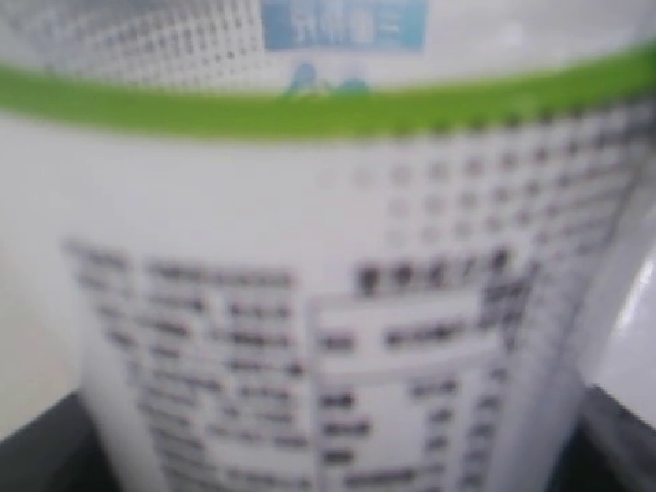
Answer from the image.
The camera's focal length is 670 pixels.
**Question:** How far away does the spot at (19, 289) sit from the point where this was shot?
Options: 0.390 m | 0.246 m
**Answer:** 0.246 m

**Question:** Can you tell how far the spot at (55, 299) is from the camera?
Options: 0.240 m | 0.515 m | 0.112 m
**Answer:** 0.240 m

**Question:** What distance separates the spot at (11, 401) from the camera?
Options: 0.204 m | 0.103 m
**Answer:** 0.204 m

